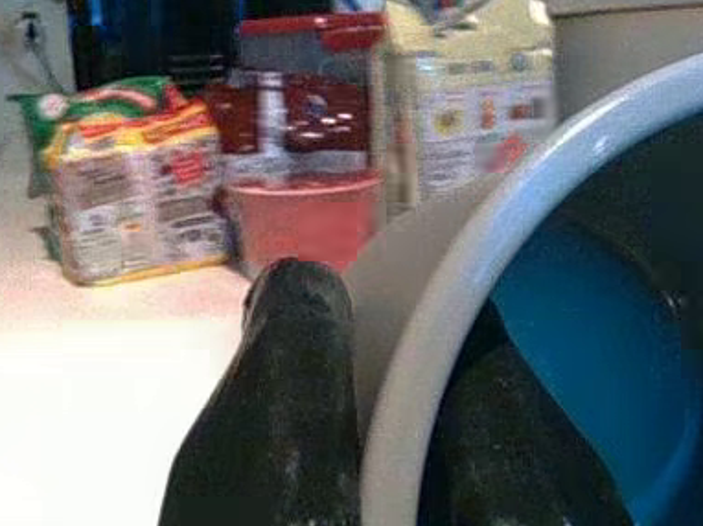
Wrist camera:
How much distance separates the camera from the point at (x=120, y=285) (centimeters)? 62.0
Depth of the point at (x=365, y=113) from the viewer (centimeters)? 66.6
Does the camera see the point at (x=457, y=295) from a shorter distance than the point at (x=637, y=274)? Return a boolean. True
What depth does the camera see the point at (x=525, y=418) at (centimeters)? 6.3
Answer this for the image: the point at (x=470, y=118) closer to the camera than the point at (x=532, y=228)? Return a boolean. False
how far the point at (x=525, y=418) from the point at (x=470, y=118)
[centimeters] 57.6
distance the point at (x=120, y=285) and the point at (x=365, y=113)
[centimeters] 26.1
